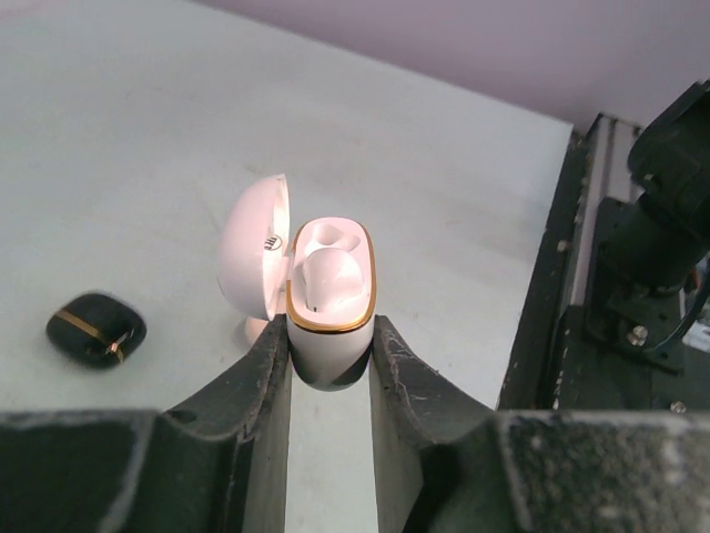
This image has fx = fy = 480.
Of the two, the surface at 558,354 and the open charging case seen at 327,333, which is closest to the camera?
The open charging case seen at 327,333
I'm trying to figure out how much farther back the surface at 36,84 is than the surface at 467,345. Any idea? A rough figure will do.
16 cm
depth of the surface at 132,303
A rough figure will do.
32 cm
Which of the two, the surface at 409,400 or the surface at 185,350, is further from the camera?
The surface at 185,350
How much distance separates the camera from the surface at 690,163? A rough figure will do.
31 cm
